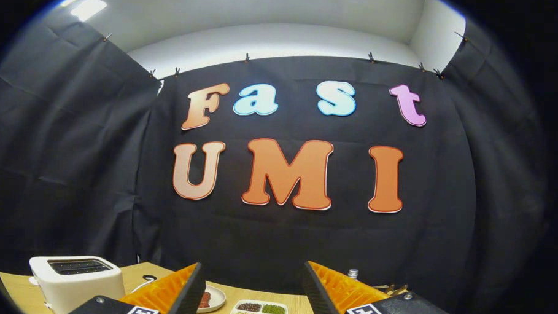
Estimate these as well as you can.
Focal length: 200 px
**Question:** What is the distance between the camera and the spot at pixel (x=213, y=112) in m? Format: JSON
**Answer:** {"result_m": 1.126}

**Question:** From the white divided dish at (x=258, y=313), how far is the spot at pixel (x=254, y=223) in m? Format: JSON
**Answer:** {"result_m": 0.452}

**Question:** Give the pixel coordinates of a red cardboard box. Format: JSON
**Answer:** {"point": null}

